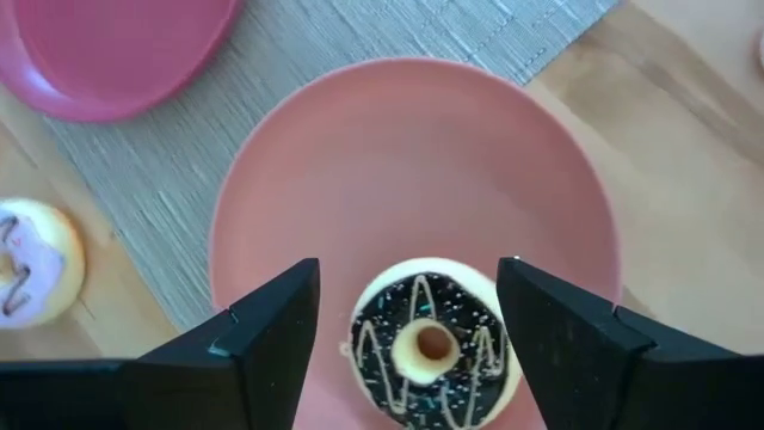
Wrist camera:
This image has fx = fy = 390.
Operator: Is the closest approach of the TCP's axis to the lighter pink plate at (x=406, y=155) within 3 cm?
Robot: Yep
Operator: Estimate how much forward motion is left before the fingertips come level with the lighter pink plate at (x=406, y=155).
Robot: Roughly 110 mm ahead of the tips.
